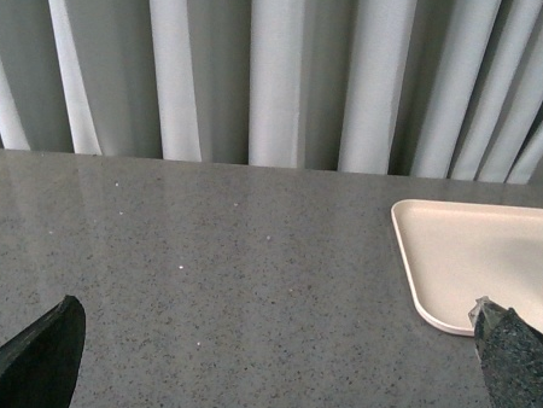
Point <356, 104> is farther from the camera than point <314, 283> by 0.179 m.
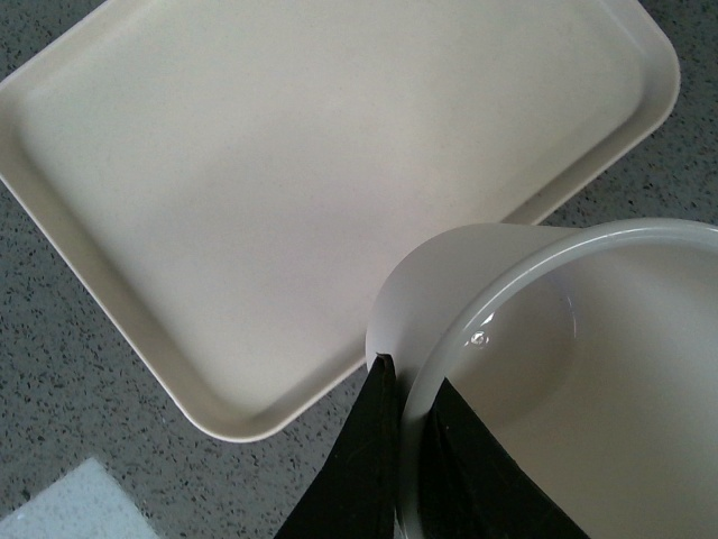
Point <148, 256> is farther from the camera than point <689, 444> by 0.103 m.
